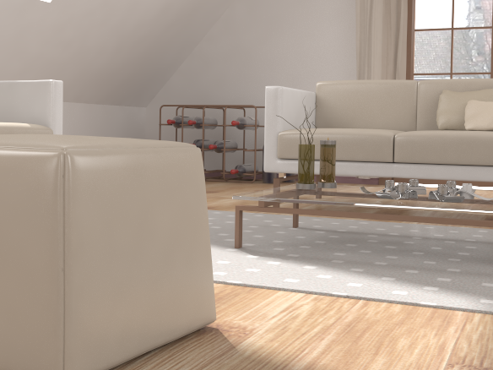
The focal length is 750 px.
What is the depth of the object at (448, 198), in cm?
245.6
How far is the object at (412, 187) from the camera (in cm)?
277.6
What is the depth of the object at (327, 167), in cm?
293.6
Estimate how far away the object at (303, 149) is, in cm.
285.8
